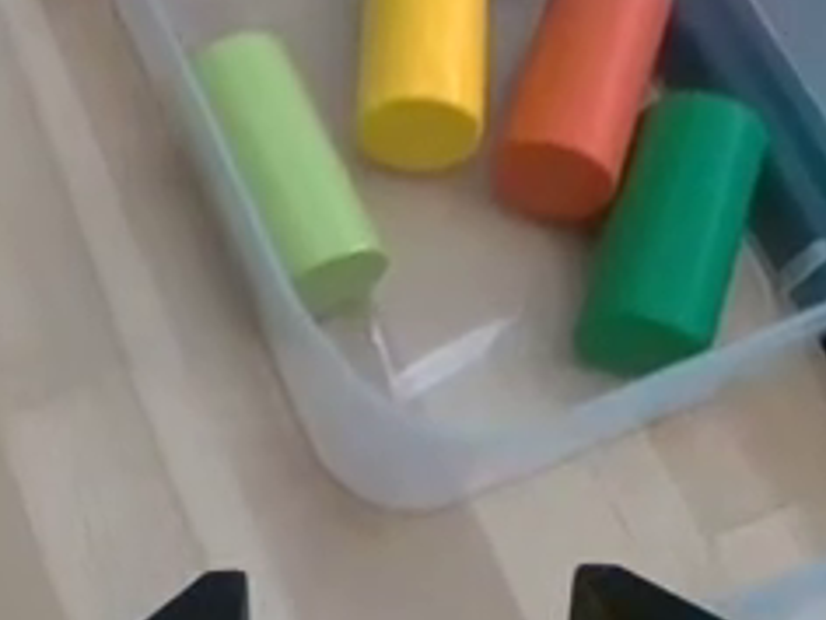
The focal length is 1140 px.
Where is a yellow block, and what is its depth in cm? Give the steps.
Position in the image: (421, 75)
Edge pixels: (364, 26), (483, 29)
Apparent span = √((483 − 364)² + (29 − 26)²) = 119 px
Actual span ≈ 2.8 cm
Distance from the camera = focal length × actual span ÷ apparent span = 1140 × 2.8 ÷ 119 = 26.8 cm
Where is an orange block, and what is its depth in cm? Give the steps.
Position in the image: (593, 54)
Edge pixels: (526, 64), (643, 101)
Apparent span = √((643 − 526)² + (101 − 64)²) = 123 px
Actual span ≈ 2.9 cm
Distance from the camera = focal length × actual span ÷ apparent span = 1140 × 2.9 ÷ 123 = 26.9 cm
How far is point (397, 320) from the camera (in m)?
0.273
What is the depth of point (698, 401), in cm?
26.9
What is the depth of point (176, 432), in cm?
26.3
